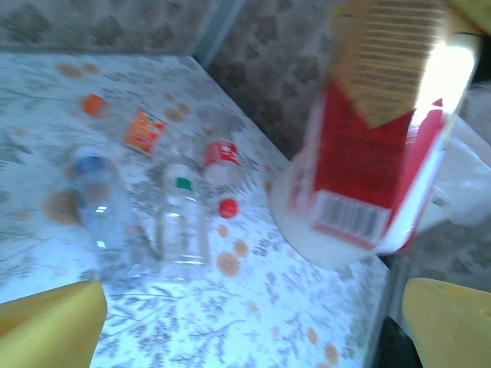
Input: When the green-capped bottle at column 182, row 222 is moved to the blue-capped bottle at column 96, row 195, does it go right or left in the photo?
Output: left
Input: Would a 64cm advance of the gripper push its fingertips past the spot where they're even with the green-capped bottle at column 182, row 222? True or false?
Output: true
